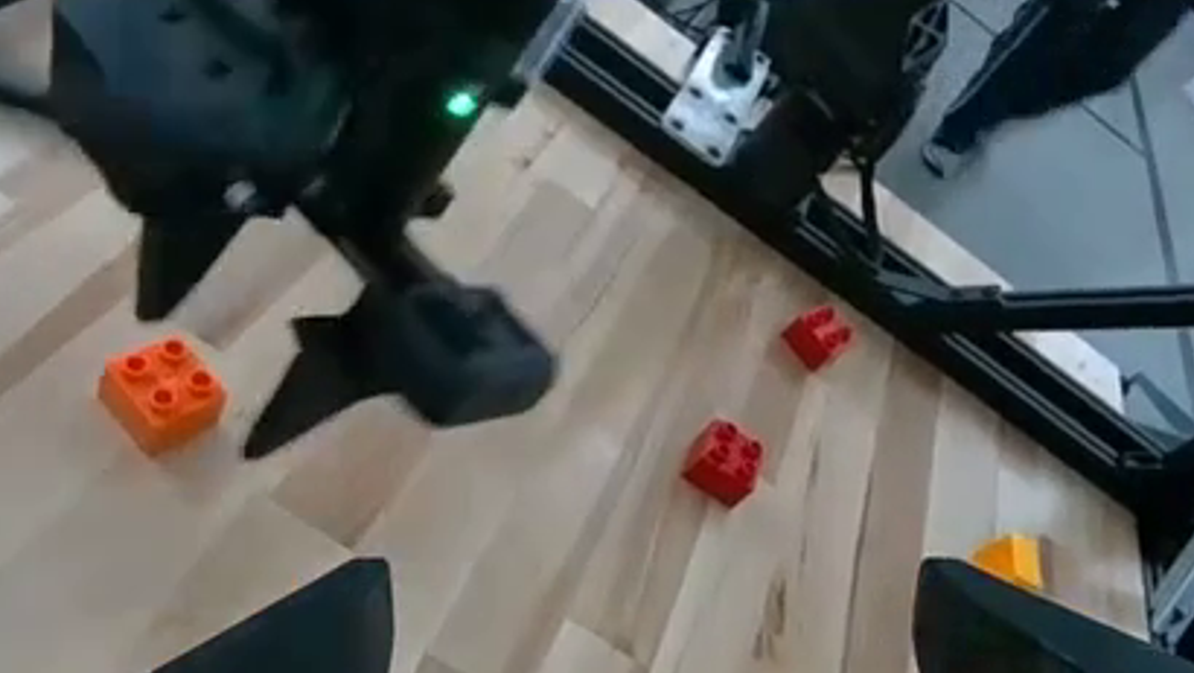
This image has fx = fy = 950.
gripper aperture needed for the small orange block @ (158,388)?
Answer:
0.036m
